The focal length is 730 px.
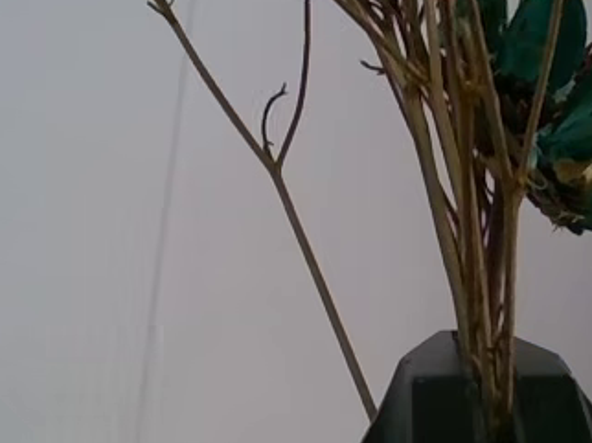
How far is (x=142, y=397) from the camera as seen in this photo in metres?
0.611

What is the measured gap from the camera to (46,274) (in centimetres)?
55.1

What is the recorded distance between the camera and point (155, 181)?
1.995ft

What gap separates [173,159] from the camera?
0.618 metres

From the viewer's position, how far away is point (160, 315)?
62.0cm

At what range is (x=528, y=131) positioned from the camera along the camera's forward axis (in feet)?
0.293

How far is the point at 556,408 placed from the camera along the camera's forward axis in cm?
6.7

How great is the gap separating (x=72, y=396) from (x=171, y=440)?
10.5cm

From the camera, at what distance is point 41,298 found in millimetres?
548

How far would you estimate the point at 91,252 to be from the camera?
1.884 feet

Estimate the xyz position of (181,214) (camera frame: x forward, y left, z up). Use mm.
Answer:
(626, 93, 5)

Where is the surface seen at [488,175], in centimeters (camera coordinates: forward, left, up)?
(8.7, -2.3, 0.6)

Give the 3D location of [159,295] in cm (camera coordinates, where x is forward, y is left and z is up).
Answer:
(61.7, 11.1, -6.2)

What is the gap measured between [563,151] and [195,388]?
0.584m
